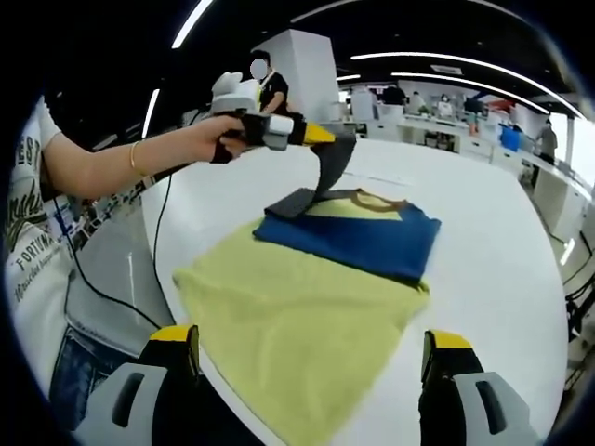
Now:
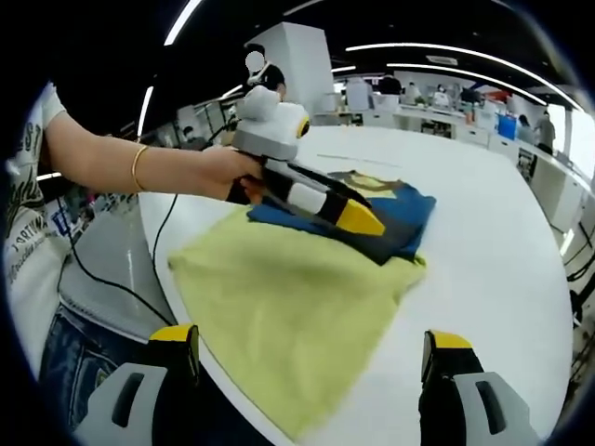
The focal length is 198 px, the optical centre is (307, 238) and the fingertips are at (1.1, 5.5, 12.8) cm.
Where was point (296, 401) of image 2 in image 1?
[304, 420]
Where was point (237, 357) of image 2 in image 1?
[246, 380]
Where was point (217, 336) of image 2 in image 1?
[226, 359]
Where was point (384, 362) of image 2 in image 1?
[389, 387]
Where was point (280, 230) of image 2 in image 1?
[287, 251]
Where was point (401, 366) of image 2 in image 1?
[404, 391]
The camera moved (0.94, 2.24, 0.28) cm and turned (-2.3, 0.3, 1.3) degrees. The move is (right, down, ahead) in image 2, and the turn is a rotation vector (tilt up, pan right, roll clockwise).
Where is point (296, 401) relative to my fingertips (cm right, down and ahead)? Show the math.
Match in image 1: (304, 420)
Lens distortion: too large to triangulate
Estimated depth ≈ 12.7 cm
Right of the camera ≈ -1.0 cm
Down from the camera ≈ 14.0 cm
Offset = (right, down, depth) - fingertips = (-1.0, 14.0, 12.7) - (1.1, 5.5, 12.8) = (-2.1, 8.5, -0.1) cm
Between the fingers? no
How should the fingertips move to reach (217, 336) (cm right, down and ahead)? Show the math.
Match in image 1: (226, 359)
Lens distortion: too large to triangulate
Estimated depth ≈ 18.7 cm
Right of the camera ≈ -10.3 cm
Down from the camera ≈ 11.1 cm
Offset = (right, down, depth) - fingertips = (-10.3, 11.1, 18.7) - (1.1, 5.5, 12.8) = (-11.4, 5.6, 5.9) cm
Between the fingers? no
